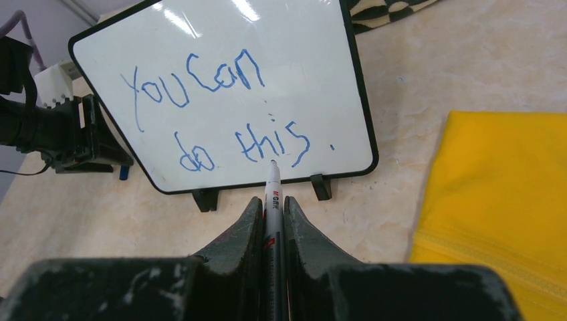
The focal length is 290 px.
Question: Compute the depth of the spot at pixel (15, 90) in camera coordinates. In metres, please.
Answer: That's 0.332 metres.

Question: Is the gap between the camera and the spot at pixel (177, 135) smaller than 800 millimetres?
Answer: Yes.

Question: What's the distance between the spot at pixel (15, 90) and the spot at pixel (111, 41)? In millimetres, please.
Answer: I get 150 millimetres.

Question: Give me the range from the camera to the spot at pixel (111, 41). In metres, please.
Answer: 0.288 metres from the camera.

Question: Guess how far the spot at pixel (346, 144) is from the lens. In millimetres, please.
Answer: Its depth is about 273 millimetres.

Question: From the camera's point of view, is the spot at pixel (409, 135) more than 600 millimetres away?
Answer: No.

